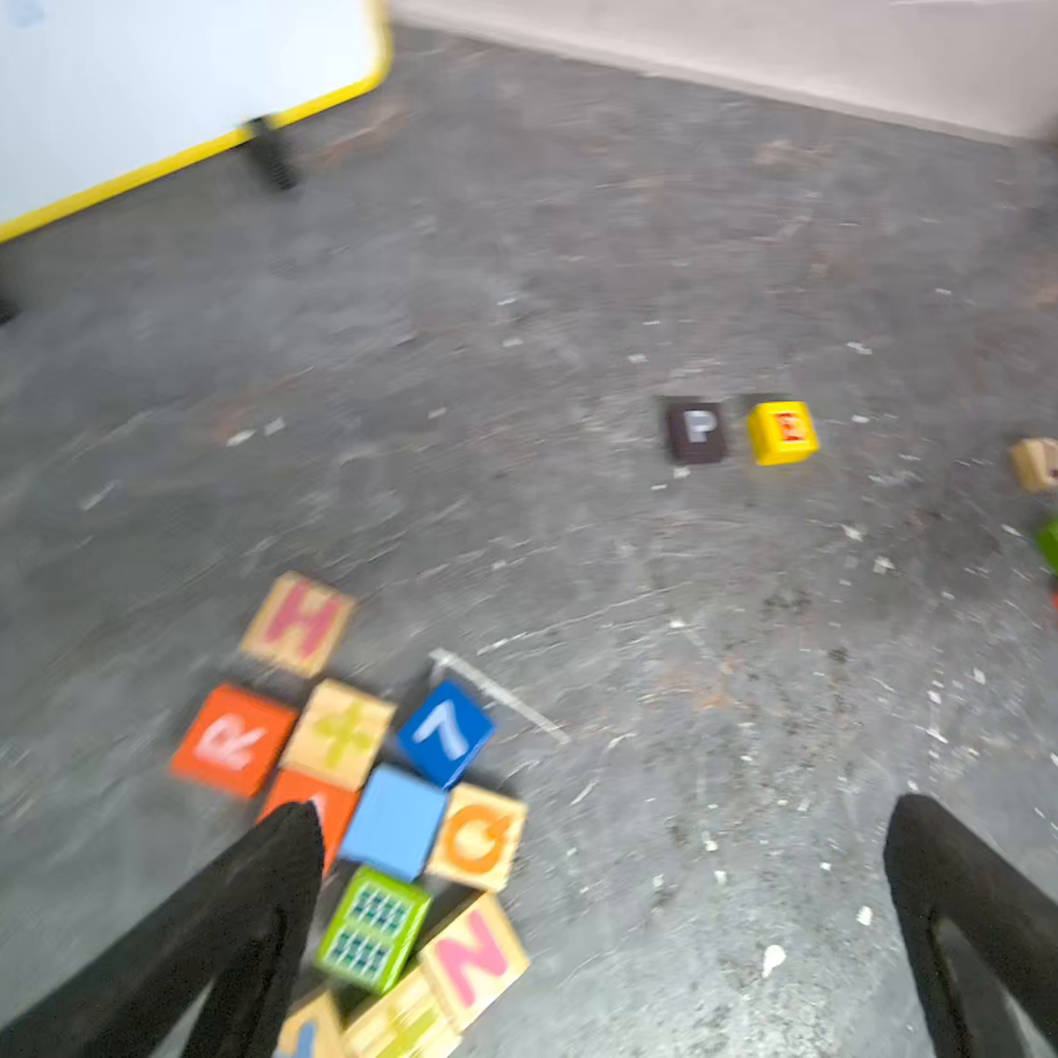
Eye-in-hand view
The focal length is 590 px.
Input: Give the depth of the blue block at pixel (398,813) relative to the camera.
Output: It's about 224 mm away.
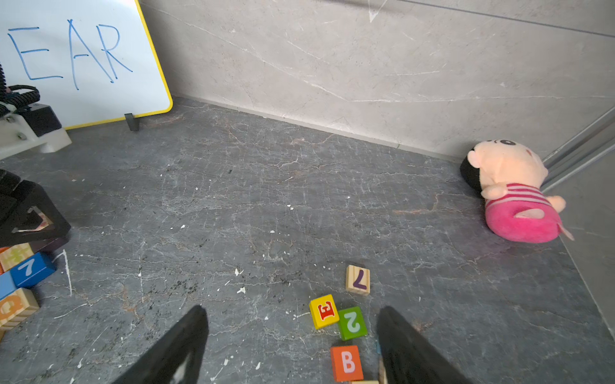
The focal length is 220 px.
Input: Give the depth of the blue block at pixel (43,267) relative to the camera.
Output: It's about 271 mm away.
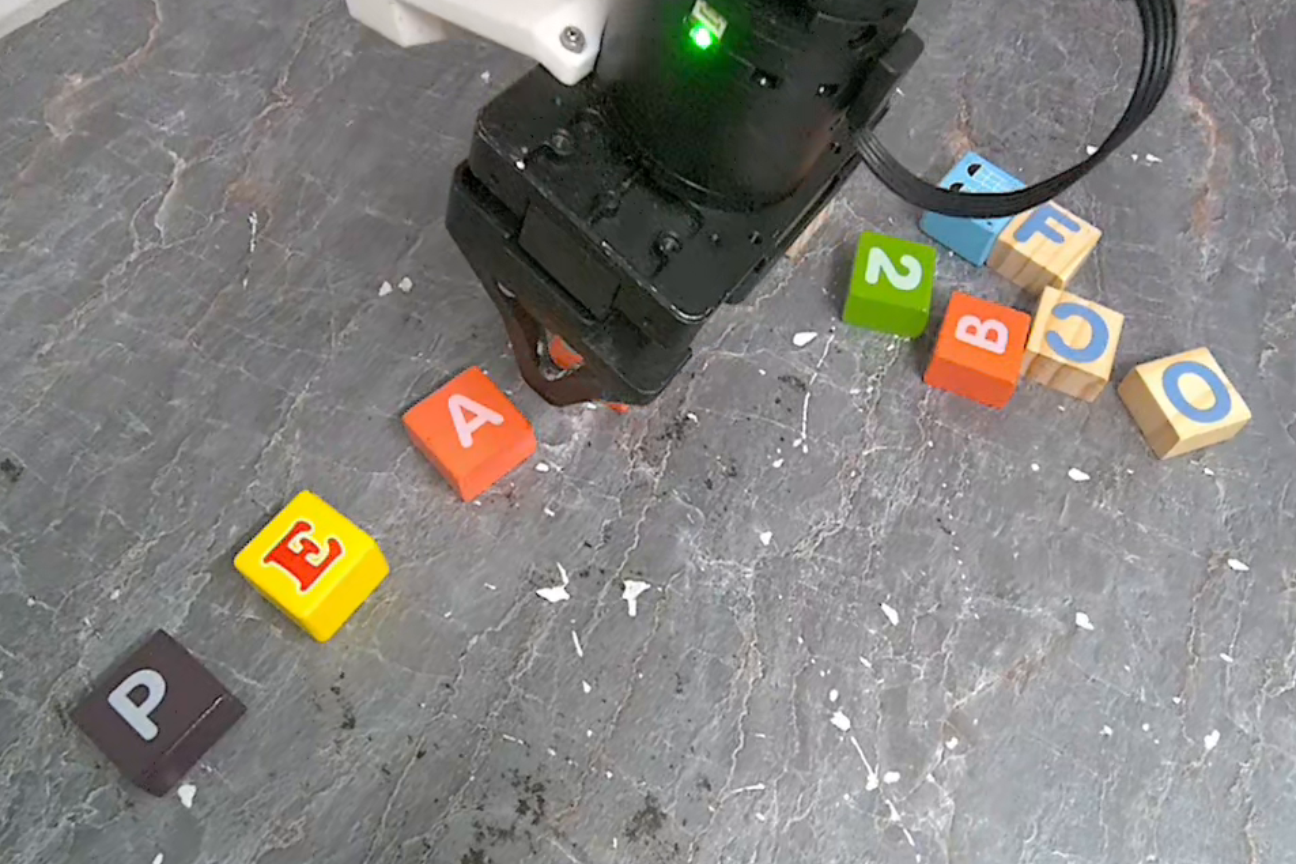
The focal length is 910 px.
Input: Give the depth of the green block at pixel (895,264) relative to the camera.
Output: It's about 330 mm away.
